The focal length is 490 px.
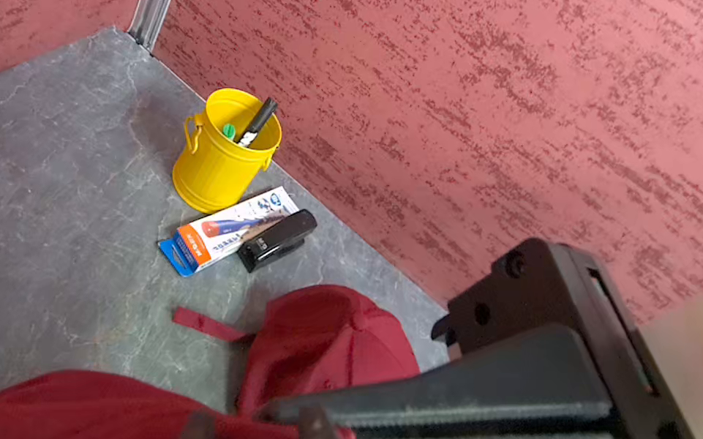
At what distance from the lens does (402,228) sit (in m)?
0.78

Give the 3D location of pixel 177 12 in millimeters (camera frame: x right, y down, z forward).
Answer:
(-272, -303, 705)

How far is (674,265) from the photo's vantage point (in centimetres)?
68.1

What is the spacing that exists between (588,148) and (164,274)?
1.657ft

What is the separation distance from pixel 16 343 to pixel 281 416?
39.0 cm

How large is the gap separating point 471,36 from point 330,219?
29.1cm

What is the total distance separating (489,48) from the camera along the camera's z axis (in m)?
0.61

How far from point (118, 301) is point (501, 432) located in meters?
0.43

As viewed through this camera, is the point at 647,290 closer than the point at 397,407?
No

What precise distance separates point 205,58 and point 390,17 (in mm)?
300

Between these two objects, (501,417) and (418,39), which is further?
(418,39)

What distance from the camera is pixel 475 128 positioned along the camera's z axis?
0.66 meters

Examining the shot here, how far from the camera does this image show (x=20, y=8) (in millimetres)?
463

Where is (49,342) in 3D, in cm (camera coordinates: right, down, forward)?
(-26.4, 10.1, 40.5)

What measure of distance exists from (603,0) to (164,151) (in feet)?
1.70

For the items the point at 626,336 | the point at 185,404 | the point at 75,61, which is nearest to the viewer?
the point at 185,404

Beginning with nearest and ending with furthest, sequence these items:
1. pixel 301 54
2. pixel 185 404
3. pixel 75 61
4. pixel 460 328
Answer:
pixel 185 404 → pixel 460 328 → pixel 75 61 → pixel 301 54

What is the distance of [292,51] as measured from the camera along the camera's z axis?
683mm

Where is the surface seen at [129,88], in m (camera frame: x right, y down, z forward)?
(-0.304, -0.166, 0.616)

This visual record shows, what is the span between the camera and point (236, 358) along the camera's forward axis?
512 mm

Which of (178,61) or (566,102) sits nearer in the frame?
(566,102)

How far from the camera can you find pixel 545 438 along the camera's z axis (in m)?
0.12

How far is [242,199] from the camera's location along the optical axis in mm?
633
